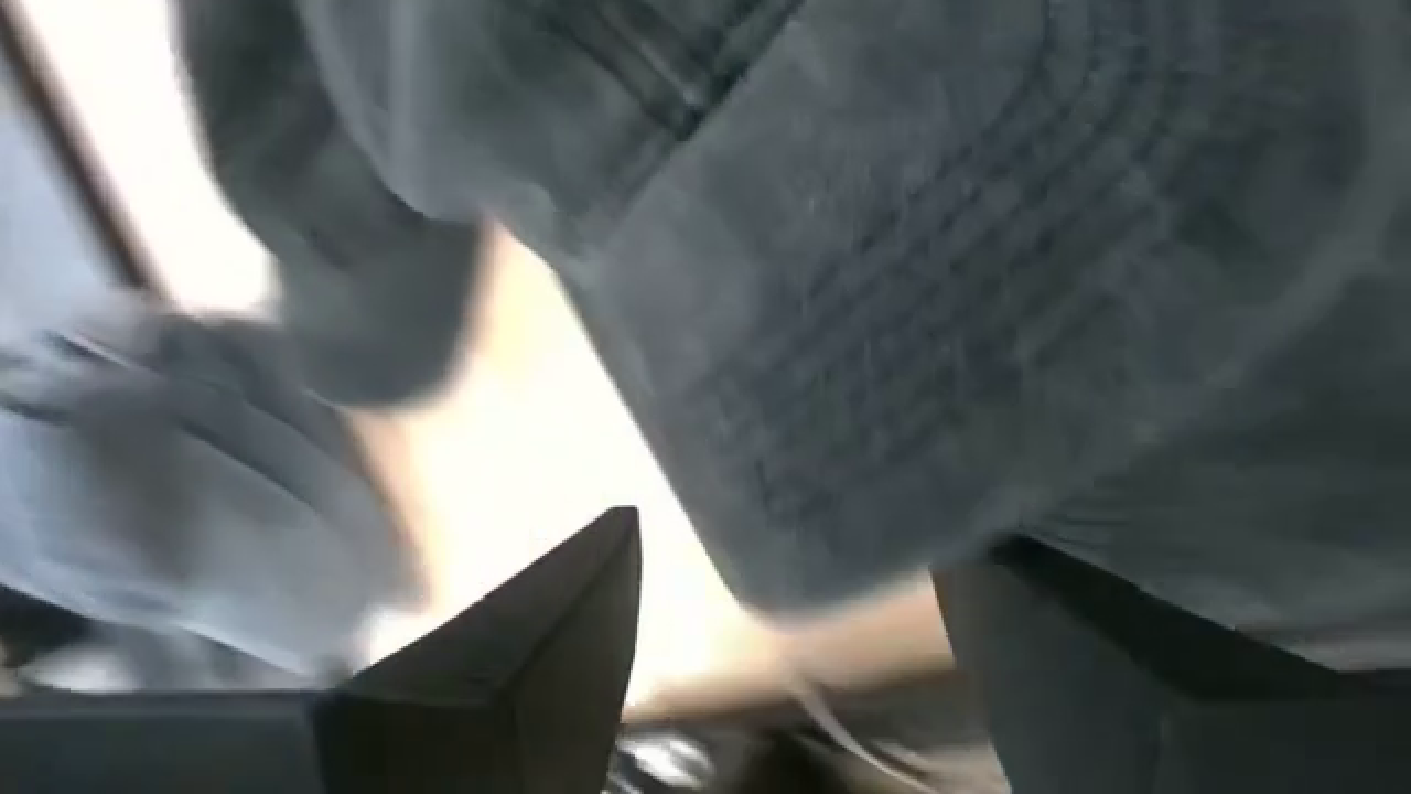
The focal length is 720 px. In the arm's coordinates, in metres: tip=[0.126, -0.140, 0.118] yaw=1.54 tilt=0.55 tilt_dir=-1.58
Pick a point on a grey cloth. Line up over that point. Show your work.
Grey cloth: pixel (199, 526)
Going straight down, the gripper lands at: (981, 331)
Offset right in the image ~ -0.337 m
Offset up in the image ~ -0.122 m
Image right, in the arm's axes = (cos(yaw), sin(yaw)) = (cos(1.54), sin(1.54)) = (0.031, 1.000)
Image up, in the arm's axes = (-sin(yaw), cos(yaw)) = (-1.000, 0.031)
Move = offset right * image right + offset up * image up = -0.337 * (0.031, 1.000) + (-0.122) * (-1.000, 0.031) = (0.112, -0.341) m
Target = tip + move = (0.126, -0.140) + (0.112, -0.341) = (0.238, -0.481) m
Distance to move = sqrt(0.112**2 + (-0.341)**2) = 0.359 m
Lined up before the move (within 0.02 m)? 0.359 >= 0.02, so no
